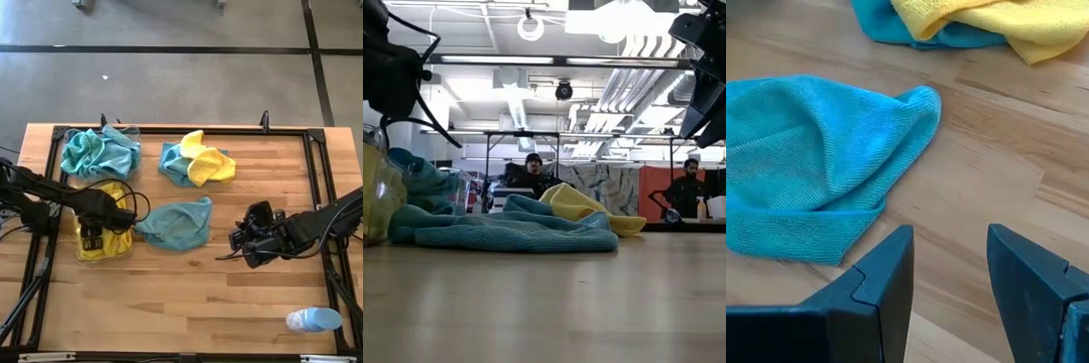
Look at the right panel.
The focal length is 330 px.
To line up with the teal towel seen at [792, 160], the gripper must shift left.
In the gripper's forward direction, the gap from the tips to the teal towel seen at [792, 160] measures 0.15 meters.
